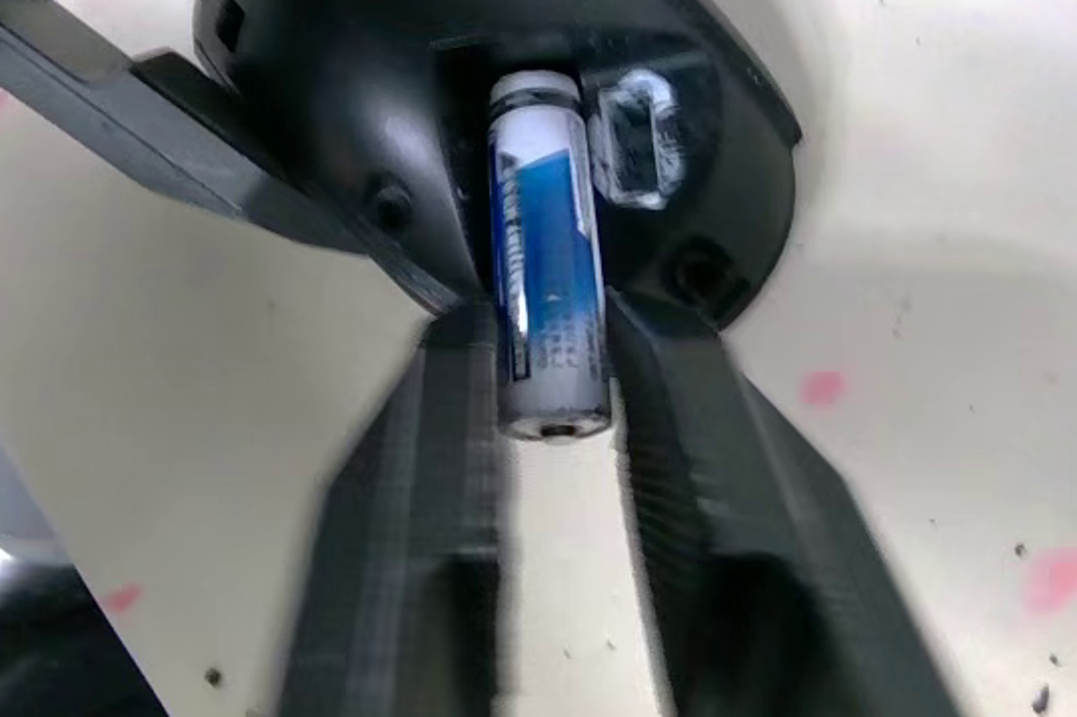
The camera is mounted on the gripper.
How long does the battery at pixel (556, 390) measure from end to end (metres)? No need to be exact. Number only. 0.05
